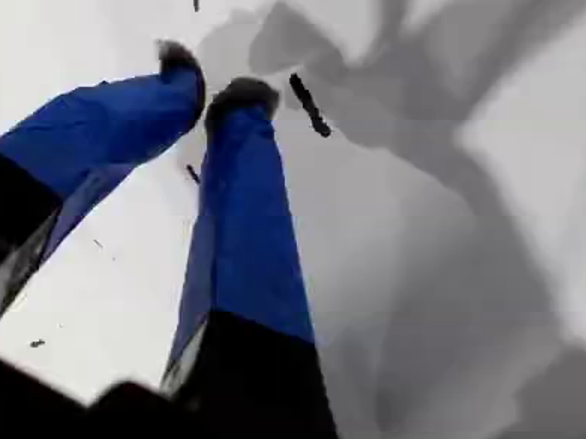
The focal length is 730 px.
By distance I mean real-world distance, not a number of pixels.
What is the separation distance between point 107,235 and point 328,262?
0.238 ft

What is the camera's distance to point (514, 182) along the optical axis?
0.150 m

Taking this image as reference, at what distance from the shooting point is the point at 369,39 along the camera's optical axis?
0.155 meters

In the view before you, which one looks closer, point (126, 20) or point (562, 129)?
point (562, 129)

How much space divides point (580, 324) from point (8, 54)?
0.553ft

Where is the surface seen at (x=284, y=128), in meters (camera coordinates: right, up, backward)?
(-0.002, 0.021, -0.171)

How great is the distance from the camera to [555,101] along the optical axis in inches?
5.55

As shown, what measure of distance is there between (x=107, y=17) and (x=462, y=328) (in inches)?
4.62

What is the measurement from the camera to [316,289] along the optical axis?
18.0cm

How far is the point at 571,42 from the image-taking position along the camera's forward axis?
13.7 cm

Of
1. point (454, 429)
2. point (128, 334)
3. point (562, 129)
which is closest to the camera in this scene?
point (562, 129)

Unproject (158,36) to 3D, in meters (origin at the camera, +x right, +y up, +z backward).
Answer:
(-0.034, 0.047, -0.182)

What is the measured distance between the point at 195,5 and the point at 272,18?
0.85 inches

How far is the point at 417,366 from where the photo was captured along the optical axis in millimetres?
173

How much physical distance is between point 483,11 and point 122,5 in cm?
9.2

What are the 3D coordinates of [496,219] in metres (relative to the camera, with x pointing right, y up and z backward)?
(0.040, 0.000, -0.154)

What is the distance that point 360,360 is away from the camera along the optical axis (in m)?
0.180

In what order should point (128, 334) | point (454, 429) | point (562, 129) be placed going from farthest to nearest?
1. point (128, 334)
2. point (454, 429)
3. point (562, 129)

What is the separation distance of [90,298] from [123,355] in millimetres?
20

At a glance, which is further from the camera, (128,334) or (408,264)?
(128,334)

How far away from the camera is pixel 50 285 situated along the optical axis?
231mm

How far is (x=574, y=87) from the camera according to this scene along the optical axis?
0.139 m

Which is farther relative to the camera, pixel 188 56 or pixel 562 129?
pixel 188 56
